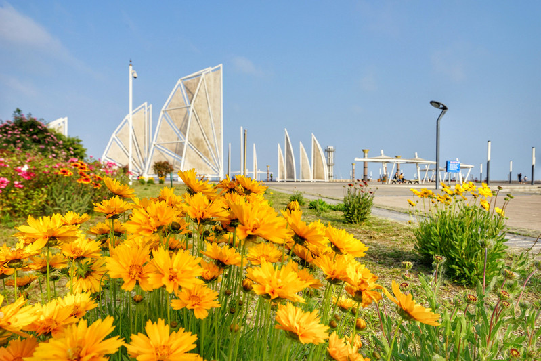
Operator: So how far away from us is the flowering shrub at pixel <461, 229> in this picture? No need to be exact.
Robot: ~249 centimeters
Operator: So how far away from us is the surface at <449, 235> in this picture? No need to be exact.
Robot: ~250 centimeters
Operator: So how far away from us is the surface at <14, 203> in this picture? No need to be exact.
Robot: ~367 centimeters
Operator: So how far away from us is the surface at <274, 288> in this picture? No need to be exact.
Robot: ~126 centimeters
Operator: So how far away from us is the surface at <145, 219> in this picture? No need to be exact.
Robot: ~136 centimeters
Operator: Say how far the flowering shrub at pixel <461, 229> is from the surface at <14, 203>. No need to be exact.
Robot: ~434 centimeters
